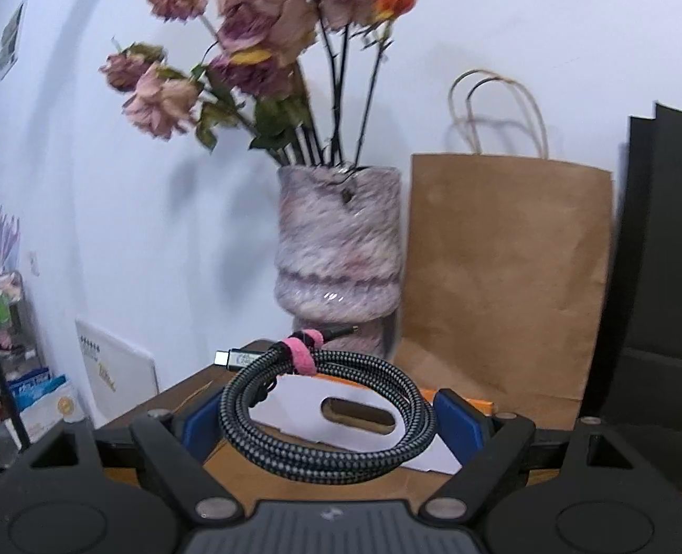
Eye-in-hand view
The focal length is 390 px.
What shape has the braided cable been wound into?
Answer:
It is coiled into a rounded loop.
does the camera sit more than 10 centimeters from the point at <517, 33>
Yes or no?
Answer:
yes
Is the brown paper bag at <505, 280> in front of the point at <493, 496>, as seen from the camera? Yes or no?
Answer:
no
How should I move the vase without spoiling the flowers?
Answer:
Keep it upright with a steady hold around the vase body, and move it slowly so the dry-looking blooms don't get knocked.
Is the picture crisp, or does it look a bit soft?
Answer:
It looks a bit soft and grainy, with fine details smeared in places.
